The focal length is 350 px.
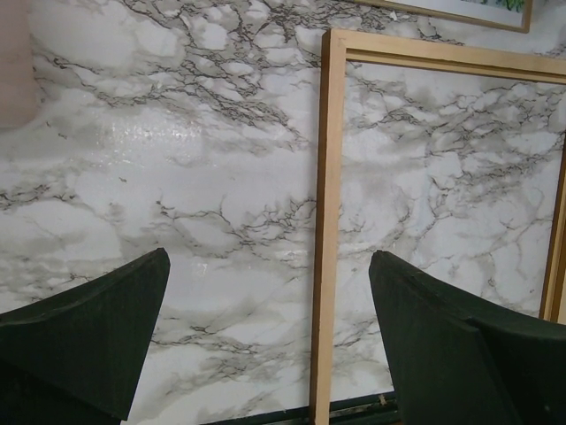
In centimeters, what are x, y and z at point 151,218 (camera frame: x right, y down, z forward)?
(-11.4, 0.1, 29.5)

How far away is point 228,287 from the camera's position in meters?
0.32

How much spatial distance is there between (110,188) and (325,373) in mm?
266

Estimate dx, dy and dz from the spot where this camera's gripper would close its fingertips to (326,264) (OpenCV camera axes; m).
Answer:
(0.045, 0.026, 0.177)

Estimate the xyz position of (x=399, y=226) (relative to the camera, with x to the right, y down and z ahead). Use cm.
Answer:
(12.0, 1.0, 36.5)

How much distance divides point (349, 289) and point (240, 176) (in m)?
0.16

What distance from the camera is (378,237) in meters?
0.36

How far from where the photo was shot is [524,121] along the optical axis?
389 millimetres

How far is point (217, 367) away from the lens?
334 mm

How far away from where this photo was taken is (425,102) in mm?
351

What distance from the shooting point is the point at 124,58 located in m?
0.27

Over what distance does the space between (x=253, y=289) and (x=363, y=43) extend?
0.801 feet

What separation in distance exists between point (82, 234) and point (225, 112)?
0.512 feet

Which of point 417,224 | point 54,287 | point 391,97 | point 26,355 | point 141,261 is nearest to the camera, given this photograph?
point 26,355

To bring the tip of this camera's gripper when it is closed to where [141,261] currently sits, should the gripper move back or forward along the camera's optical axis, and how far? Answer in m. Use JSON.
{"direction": "back", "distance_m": 0.024}

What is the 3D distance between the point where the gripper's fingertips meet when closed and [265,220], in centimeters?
17.6

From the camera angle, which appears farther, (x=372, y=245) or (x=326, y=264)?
(x=372, y=245)

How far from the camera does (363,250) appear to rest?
1.174 feet

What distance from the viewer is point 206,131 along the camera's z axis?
29.7 cm

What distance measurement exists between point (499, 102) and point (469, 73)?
51 mm

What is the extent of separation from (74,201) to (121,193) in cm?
3.6

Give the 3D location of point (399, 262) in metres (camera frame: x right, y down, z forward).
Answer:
(0.040, 0.016, 0.123)

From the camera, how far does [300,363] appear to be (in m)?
0.36

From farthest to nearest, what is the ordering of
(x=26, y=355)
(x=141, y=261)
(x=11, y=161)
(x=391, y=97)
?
1. (x=391, y=97)
2. (x=11, y=161)
3. (x=141, y=261)
4. (x=26, y=355)

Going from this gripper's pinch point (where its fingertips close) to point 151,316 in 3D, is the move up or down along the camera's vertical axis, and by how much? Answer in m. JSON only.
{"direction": "down", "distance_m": 0.018}

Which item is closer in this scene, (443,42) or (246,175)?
(246,175)
